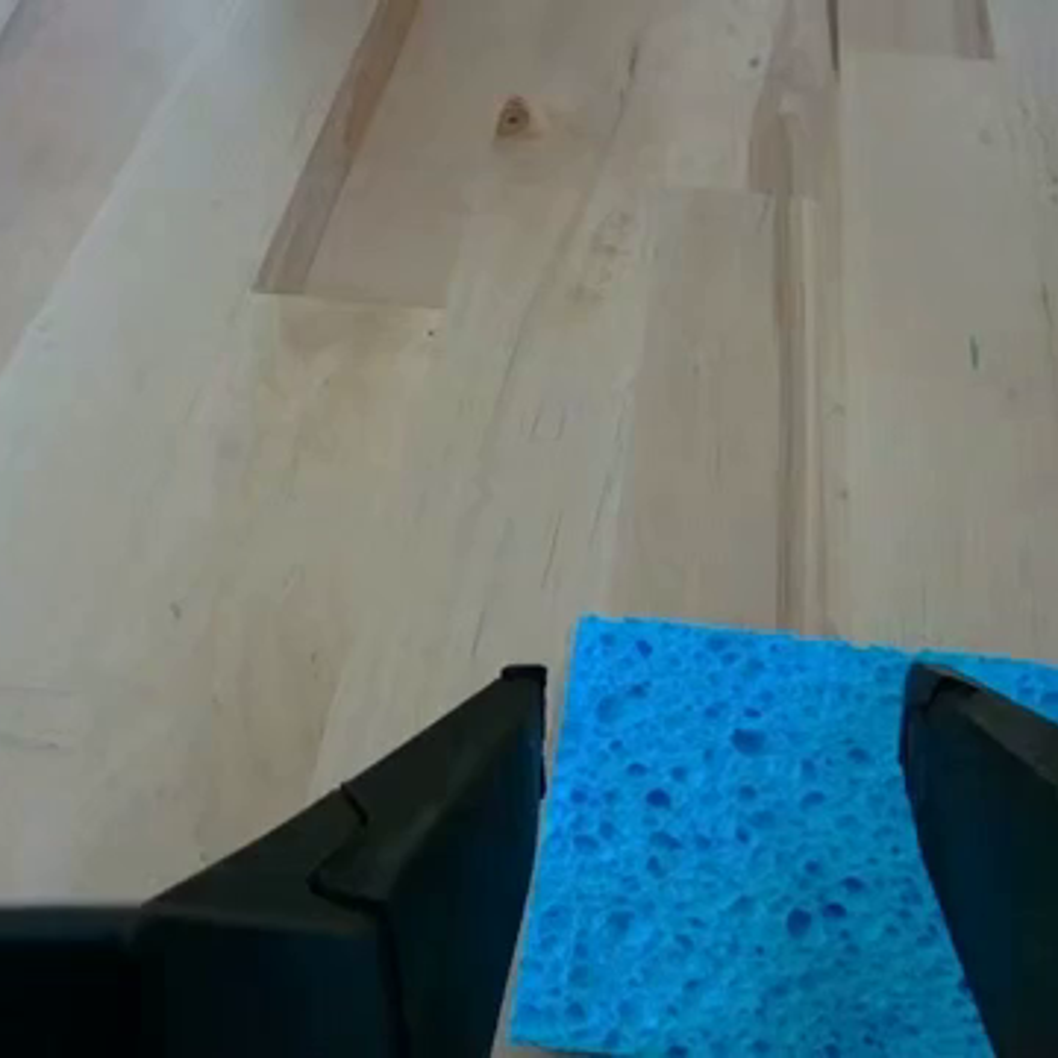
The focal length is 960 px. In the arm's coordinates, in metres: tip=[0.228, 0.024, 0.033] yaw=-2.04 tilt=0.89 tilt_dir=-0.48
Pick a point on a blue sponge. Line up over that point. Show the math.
Blue sponge: pixel (827, 824)
Spot straight below the gripper: (708, 794)
Offset right in the image ≈ 0.017 m
Offset up in the image ≈ -0.005 m
Image right, in the arm's axes = (cos(yaw), sin(yaw)) = (cos(-2.04), sin(-2.04)) = (-0.452, -0.892)
Image up, in the arm's axes = (-sin(yaw), cos(yaw)) = (0.892, -0.452)
Move = offset right × image right + offset up × image up = 0.017 × (-0.452, -0.892) + (-0.005) × (0.892, -0.452) = (-0.012, -0.013) m
Goal = tip + move = (0.228, 0.024) + (-0.012, -0.013) = (0.216, 0.011) m
Length of the move = √((-0.012)² + (-0.013)²) = 0.018 m
Lined up before moving (within 0.02 m)? 0.018 < 0.02, so yes
